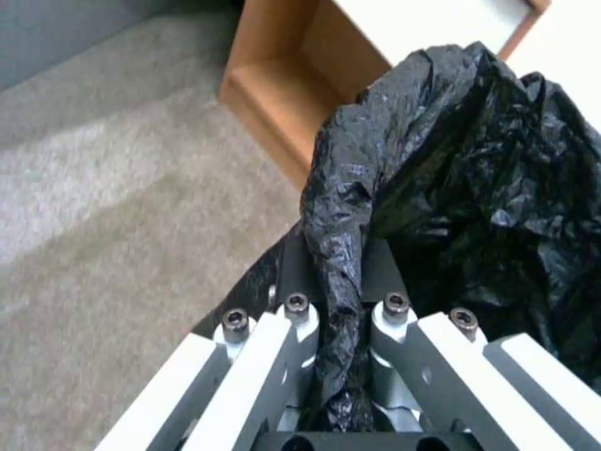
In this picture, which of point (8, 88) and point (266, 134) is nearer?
point (8, 88)

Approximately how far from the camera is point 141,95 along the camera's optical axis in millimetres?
562

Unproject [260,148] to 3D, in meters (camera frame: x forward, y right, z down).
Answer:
(0.667, -0.092, -0.132)

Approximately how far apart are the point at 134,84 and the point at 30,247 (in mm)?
299

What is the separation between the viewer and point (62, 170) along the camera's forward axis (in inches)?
16.69

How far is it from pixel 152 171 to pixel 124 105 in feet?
0.378

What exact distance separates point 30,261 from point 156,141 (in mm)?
237

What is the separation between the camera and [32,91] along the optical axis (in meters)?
0.452

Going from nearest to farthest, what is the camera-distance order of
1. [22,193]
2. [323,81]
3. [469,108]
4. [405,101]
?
[405,101] → [469,108] → [22,193] → [323,81]

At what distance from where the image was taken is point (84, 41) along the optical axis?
52.5 centimetres

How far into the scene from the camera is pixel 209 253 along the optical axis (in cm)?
48.7

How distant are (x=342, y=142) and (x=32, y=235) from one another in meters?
0.431

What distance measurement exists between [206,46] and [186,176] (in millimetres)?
343

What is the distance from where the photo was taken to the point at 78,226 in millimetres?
402

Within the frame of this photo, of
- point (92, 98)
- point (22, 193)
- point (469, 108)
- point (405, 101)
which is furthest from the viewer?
point (92, 98)

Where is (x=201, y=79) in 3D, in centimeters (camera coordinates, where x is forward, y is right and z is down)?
(67.4, -22.3, -24.8)

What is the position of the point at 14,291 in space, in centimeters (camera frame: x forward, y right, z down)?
(33.6, -32.1, 5.2)

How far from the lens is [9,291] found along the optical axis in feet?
1.094

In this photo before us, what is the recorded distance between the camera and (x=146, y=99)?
566 millimetres

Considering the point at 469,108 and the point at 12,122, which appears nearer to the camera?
the point at 469,108

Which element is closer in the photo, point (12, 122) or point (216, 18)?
point (12, 122)

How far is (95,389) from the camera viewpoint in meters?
0.335

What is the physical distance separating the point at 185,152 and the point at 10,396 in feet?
1.152
